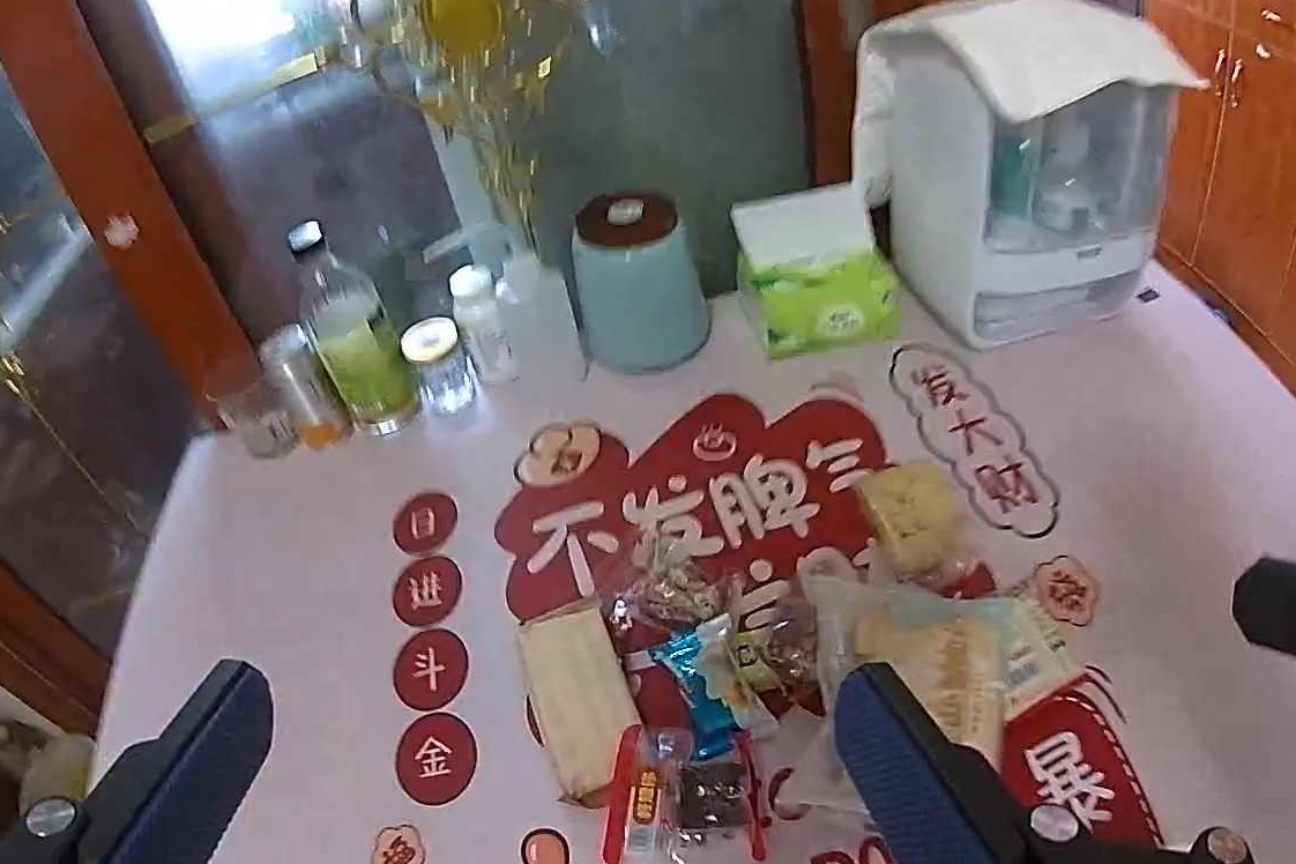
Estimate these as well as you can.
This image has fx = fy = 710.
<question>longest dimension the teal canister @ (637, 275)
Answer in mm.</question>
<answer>Approximately 156 millimetres</answer>
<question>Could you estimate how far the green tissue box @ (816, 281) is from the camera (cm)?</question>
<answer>Approximately 55.4 centimetres</answer>
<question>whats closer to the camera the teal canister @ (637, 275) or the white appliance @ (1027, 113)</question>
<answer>The white appliance</answer>
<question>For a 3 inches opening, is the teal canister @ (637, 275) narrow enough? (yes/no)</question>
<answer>No</answer>
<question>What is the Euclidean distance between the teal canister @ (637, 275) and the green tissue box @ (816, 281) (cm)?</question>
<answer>Approximately 15.5 centimetres</answer>
